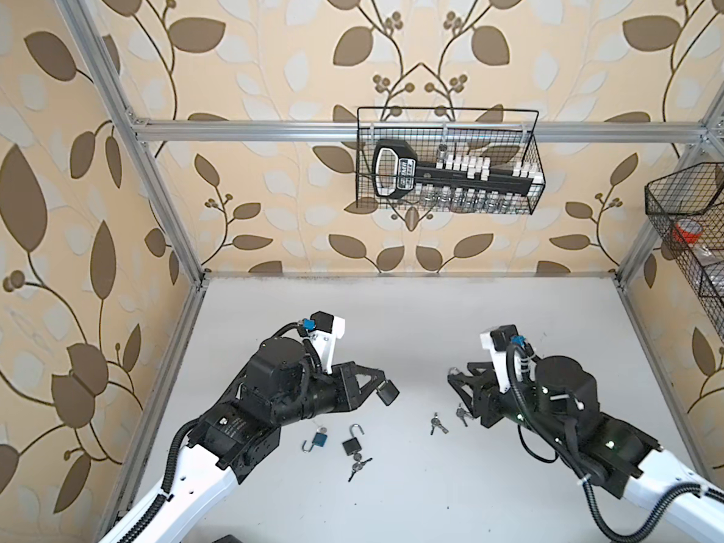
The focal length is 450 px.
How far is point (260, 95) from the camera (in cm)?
90.7
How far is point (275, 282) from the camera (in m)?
1.227
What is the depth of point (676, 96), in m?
0.890
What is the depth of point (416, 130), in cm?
92.2
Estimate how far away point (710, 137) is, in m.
0.913
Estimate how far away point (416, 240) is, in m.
1.191
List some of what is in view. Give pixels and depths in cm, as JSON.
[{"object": "large padlock key bunch", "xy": [358, 463], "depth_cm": 89.2}, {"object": "large black padlock", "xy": [351, 446], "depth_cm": 91.6}, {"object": "black socket holder tool", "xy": [397, 171], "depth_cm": 85.7}, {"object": "blue padlock", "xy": [319, 439], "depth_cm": 92.9}, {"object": "aluminium frame horizontal bar", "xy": [144, 131], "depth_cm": 92.9}, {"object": "red item in basket", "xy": [687, 230], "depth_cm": 89.9}]
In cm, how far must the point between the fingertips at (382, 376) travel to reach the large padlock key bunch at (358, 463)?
27.6
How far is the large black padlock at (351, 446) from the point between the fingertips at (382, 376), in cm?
27.8
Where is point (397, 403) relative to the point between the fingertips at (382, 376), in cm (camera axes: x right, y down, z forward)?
2.4, 4.3, -0.2
